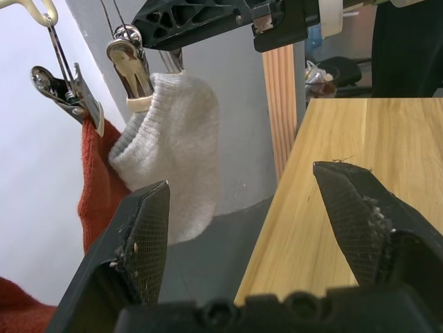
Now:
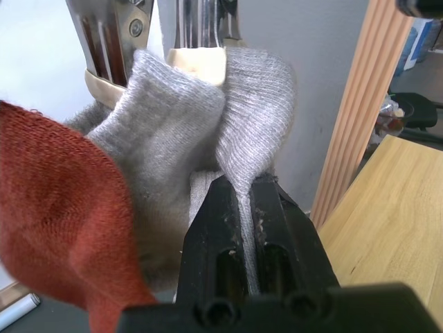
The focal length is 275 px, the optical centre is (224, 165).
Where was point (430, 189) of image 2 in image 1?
[349, 127]
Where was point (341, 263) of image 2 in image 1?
[300, 197]
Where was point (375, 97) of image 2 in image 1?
[287, 74]
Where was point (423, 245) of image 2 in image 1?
hidden
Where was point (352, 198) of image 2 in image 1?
[296, 153]
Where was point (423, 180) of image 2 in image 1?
[343, 122]
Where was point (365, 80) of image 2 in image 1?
[276, 65]
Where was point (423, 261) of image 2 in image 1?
hidden
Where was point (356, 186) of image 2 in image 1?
[297, 143]
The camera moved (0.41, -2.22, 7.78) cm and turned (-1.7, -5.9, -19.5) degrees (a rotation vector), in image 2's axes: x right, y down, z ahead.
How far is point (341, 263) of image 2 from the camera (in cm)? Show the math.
In image 1: (300, 197)
Lens distortion: small
Corrected for the turn = (300, 197) rotated by (1.7, 5.9, 19.5) degrees = (316, 219)
Parallax in y = 219 - 263 = -44 px
Pixels from centre = 219 - 165 = 54 px
Depth = (focal length × move down - pixels from centre × move ahead) / parallax = (275 × (-2.22) - 54 × 7.78) / (-44) = (-610.5 - 420.12) / (-44) = -1030.62 / (-44) = 23.4 cm
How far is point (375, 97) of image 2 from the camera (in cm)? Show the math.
In image 1: (287, 74)
Lens distortion: small
Corrected for the turn = (287, 74) rotated by (1.7, 5.9, 19.5) degrees = (348, 94)
Parallax in x = 348 - 375 = -27 px
Pixels from centre = 348 - 224 = 124 px
Depth = (focal length × move right - pixels from centre × move ahead) / parallax = (275 × 0.41 - 124 × 7.78) / (-27) = (112.75 - 964.72) / (-27) = -851.97 / (-27) = 31.6 cm
